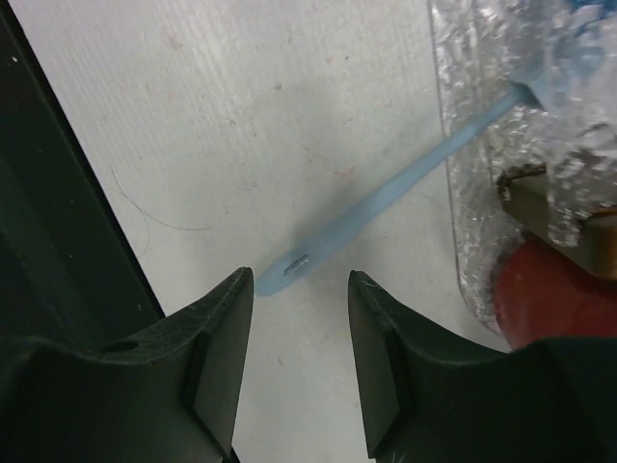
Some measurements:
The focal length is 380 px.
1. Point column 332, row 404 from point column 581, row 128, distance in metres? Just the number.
0.204
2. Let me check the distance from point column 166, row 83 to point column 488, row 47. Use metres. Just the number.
0.148
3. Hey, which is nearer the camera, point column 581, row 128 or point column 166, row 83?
point column 581, row 128
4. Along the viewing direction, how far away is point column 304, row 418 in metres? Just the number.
0.247
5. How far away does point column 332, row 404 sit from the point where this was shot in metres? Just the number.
0.242
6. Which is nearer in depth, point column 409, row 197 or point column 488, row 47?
point column 488, row 47
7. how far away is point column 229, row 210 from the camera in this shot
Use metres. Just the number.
0.201
